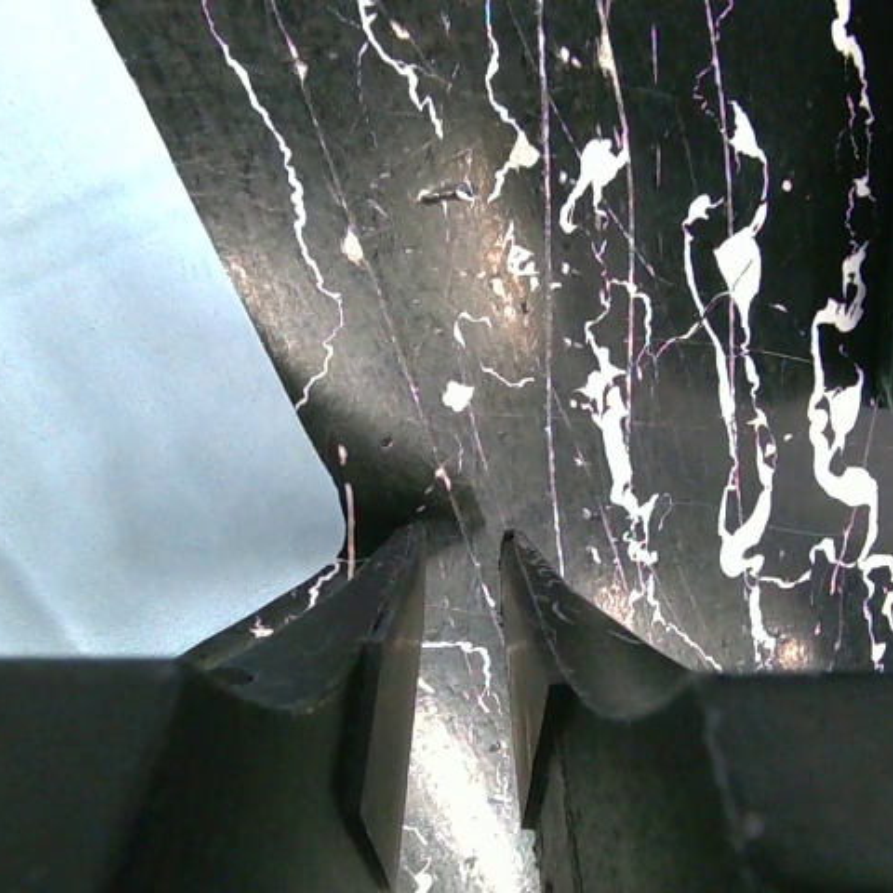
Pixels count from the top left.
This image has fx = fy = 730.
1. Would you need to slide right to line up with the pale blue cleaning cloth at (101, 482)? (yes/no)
No
